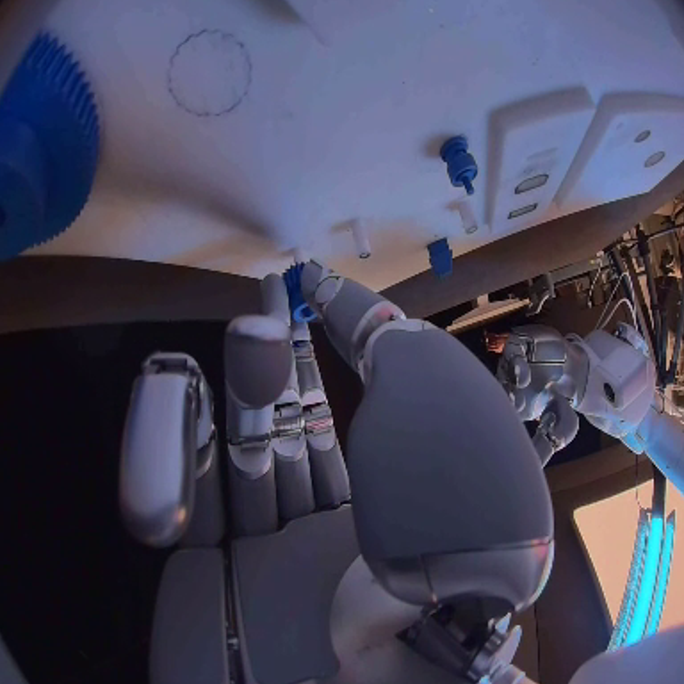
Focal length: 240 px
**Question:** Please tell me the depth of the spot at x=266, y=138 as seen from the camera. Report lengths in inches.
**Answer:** 2.9

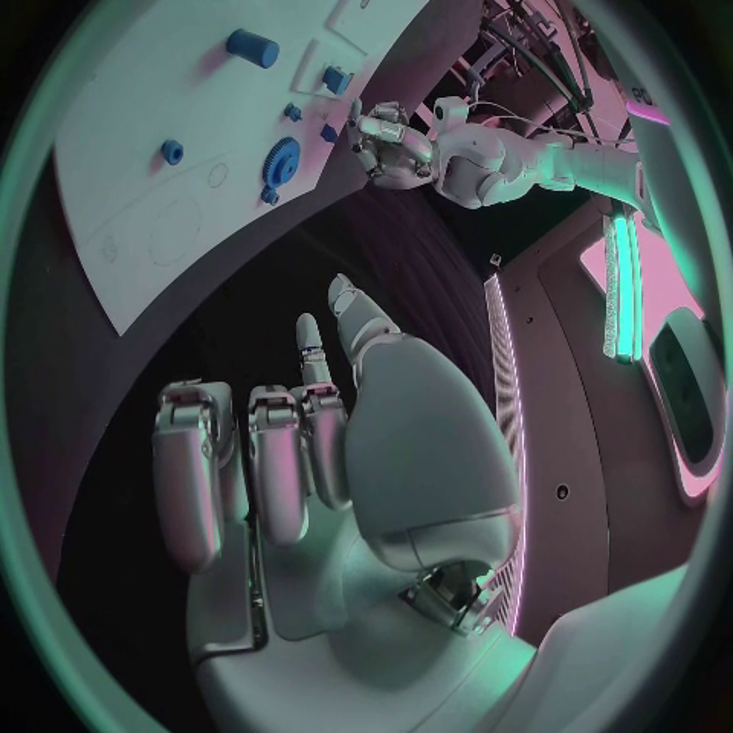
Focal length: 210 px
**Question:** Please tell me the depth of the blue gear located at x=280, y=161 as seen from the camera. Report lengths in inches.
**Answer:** 8.0

